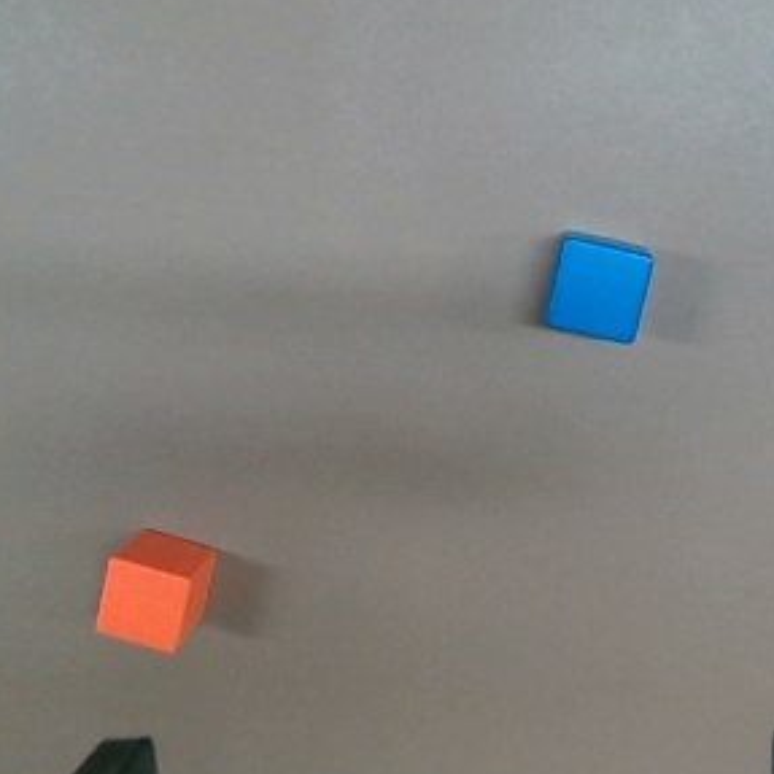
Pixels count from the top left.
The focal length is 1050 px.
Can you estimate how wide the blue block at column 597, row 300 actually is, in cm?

Probably around 4.9 cm.

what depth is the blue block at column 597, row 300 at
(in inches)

Approximately 22.1 in.

